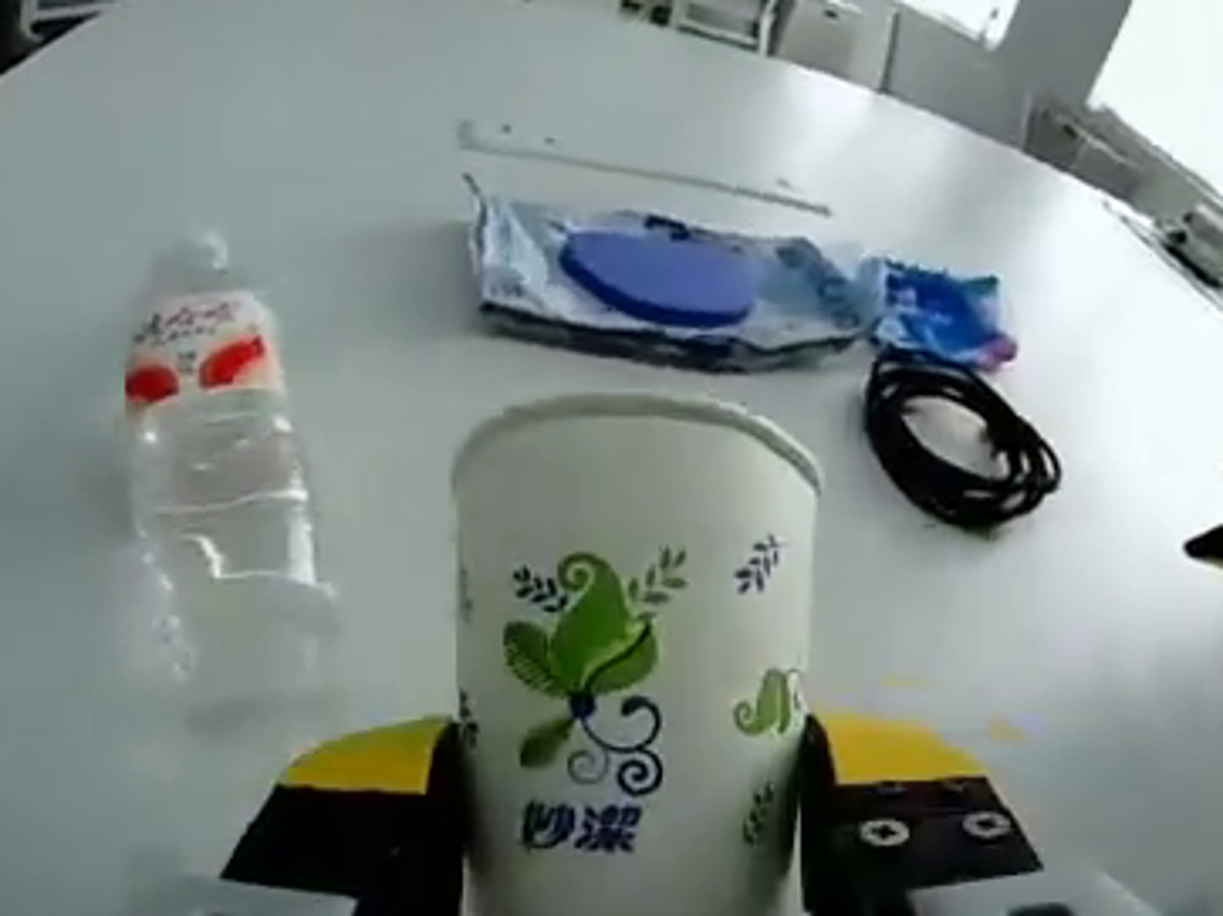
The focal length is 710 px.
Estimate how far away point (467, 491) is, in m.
0.11
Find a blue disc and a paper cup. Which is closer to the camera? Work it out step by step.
Blue disc: pixel (653, 278), depth ~ 35.7 cm
Paper cup: pixel (636, 525), depth ~ 9.5 cm
Comparison: 9.5 < 35.7
Closer to the camera: paper cup
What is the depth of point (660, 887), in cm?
8.2
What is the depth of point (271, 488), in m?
0.16
